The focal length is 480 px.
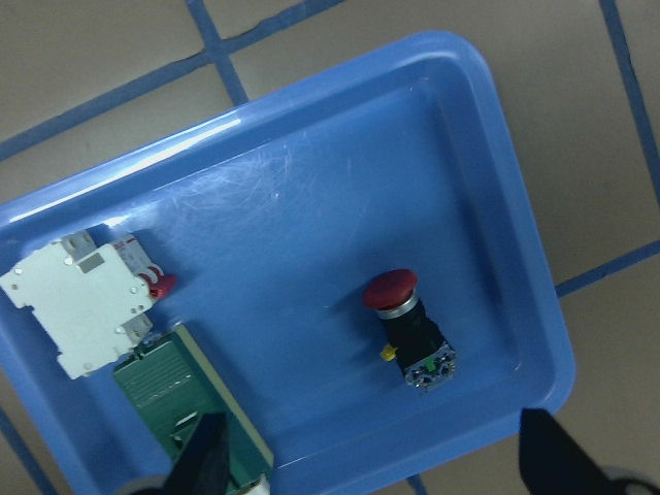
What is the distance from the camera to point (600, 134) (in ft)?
1.04

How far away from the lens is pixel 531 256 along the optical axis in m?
0.30

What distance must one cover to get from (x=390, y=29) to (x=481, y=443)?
276mm

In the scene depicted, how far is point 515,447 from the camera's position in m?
0.36

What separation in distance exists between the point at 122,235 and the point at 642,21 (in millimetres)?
358

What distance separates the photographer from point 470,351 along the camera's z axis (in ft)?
1.12

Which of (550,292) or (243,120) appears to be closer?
(243,120)

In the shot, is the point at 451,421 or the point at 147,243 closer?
the point at 147,243

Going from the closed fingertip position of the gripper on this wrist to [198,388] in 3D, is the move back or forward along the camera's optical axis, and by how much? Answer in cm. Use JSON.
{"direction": "forward", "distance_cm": 13.3}

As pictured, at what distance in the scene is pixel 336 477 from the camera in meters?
0.33

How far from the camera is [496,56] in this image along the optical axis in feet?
0.98

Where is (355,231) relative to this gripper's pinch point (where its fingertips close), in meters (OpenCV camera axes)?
(0.002, -0.069, 0.155)

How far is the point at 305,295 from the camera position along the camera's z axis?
1.056 ft

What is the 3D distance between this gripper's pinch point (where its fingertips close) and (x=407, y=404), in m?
0.20

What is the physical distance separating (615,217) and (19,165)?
38.7 cm

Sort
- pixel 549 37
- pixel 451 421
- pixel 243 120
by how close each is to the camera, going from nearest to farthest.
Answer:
1. pixel 243 120
2. pixel 549 37
3. pixel 451 421

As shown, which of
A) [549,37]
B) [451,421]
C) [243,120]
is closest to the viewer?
[243,120]

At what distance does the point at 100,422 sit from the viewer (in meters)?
0.32

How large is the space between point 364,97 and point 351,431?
0.757 ft

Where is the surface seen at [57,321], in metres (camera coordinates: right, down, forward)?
(-0.156, 0.041, 0.271)

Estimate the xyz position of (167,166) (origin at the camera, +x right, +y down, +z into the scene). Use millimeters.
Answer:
(-95, -48, 275)

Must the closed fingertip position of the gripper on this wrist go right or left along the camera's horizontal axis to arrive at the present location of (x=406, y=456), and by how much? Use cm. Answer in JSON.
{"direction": "right", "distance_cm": 3.8}

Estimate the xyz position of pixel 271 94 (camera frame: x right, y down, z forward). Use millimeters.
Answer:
(-34, -87, 267)

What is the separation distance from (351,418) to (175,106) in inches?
9.46

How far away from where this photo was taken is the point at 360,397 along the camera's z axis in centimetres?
34.1

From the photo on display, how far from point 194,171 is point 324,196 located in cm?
8.2

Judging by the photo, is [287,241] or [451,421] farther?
[451,421]
